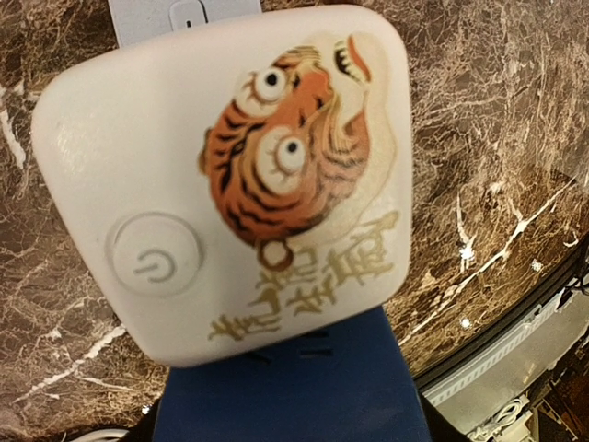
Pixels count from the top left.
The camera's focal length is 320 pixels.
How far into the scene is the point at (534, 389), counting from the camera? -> The camera depth at the point at (534, 389) is 57.7 cm.
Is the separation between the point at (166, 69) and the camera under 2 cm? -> No.
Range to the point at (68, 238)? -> Seen from the camera, the point at (68, 238) lies at a depth of 11.9 cm.
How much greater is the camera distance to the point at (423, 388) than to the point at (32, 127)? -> From the viewpoint, the point at (423, 388) is farther than the point at (32, 127) by approximately 25.6 cm.
